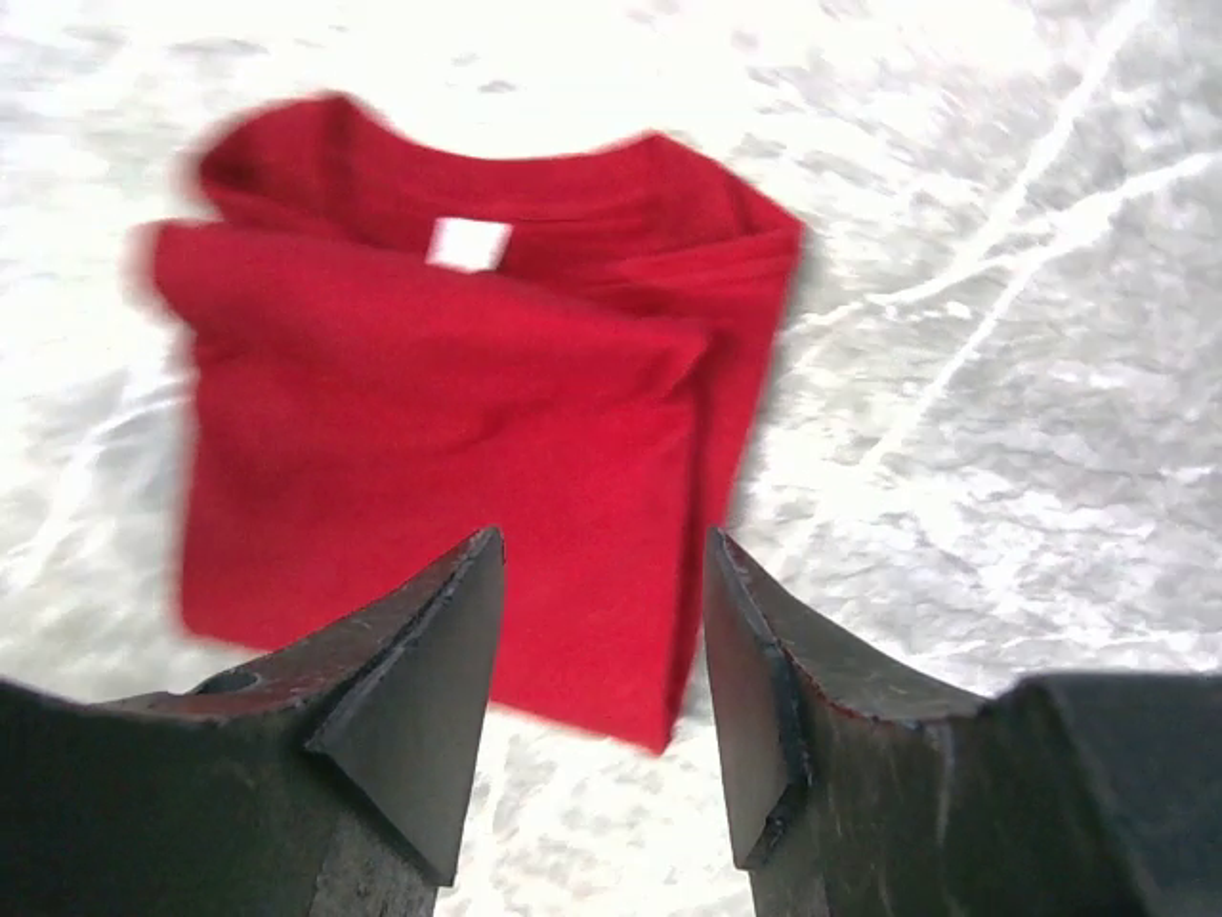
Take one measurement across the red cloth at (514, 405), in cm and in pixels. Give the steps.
True span ~ 22.4 cm
Edges: (182, 320), (736, 463)
Span in the image = sqrt((736 - 182)**2 + (463 - 320)**2) = 572 px
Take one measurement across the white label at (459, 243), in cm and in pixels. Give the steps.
True span ~ 3.2 cm
Edges: (431, 239), (503, 251)
Span in the image = sqrt((503 - 431)**2 + (251 - 239)**2) = 73 px
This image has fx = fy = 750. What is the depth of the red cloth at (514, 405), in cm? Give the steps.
Distance from the camera = focal length * true span / span in the image = 750 * 22.4 / 572 = 29.4 cm
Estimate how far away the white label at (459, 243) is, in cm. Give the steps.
Distance from the camera = focal length * true span / span in the image = 750 * 3.2 / 73 = 32.9 cm
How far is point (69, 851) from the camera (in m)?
0.040
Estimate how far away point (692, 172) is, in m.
0.284
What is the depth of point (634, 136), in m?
0.295
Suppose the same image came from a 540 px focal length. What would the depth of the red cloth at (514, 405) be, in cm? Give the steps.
Distance from the camera = focal length * true span / span in the image = 540 * 22.4 / 572 = 21.1 cm
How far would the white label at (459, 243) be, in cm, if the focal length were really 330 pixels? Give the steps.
Distance from the camera = focal length * true span / span in the image = 330 * 3.2 / 73 = 14.5 cm
